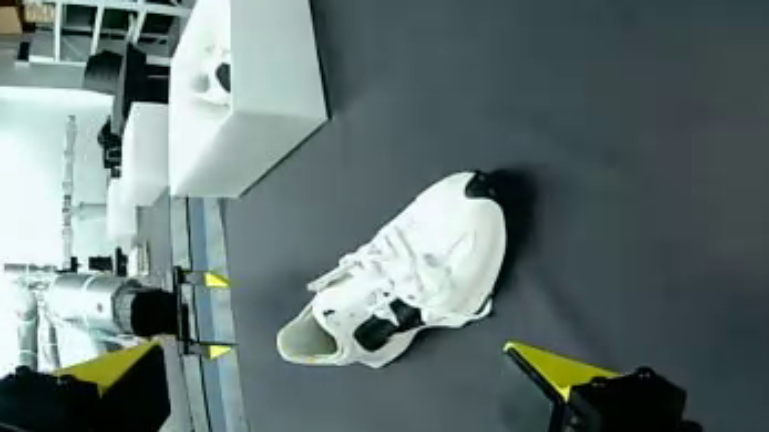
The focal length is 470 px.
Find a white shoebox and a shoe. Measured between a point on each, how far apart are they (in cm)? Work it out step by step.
White shoebox: at (249, 18), depth ≈ 62.7 cm
Shoe: at (426, 273), depth ≈ 35.4 cm
Difference across the image ≈ 36.0 cm
Depth difference = 62.7 − 35.4 = 27.3 cm
Straight-line distance = √(difference across the image² + depth difference²) = √(36.0² + 27.3²) = 45.2 cm
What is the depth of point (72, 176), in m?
3.800
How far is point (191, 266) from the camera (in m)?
1.321
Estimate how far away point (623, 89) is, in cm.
28.8
